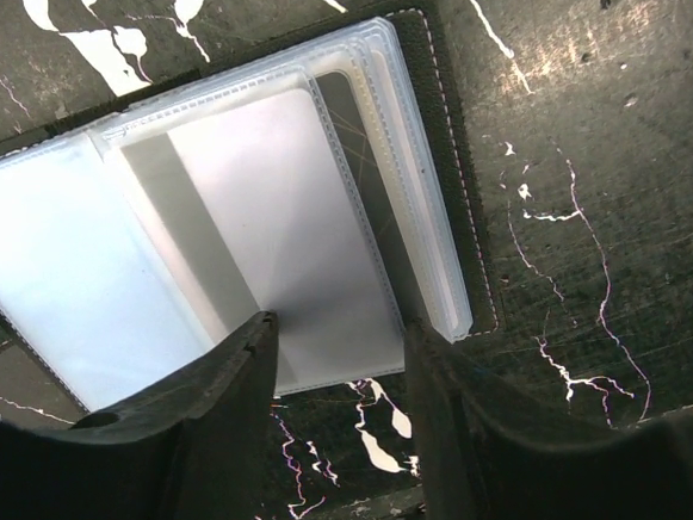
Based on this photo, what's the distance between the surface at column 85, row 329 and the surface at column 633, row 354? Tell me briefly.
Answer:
My estimate is 17.9 centimeters.
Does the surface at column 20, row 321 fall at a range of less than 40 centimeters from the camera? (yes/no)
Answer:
Yes.
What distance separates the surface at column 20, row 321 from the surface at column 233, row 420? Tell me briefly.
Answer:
That's roughly 12.5 centimeters.
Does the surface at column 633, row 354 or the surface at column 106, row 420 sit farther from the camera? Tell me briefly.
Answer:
Looks like the surface at column 633, row 354.
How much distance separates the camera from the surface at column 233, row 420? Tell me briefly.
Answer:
Looks like 7.6 centimeters.
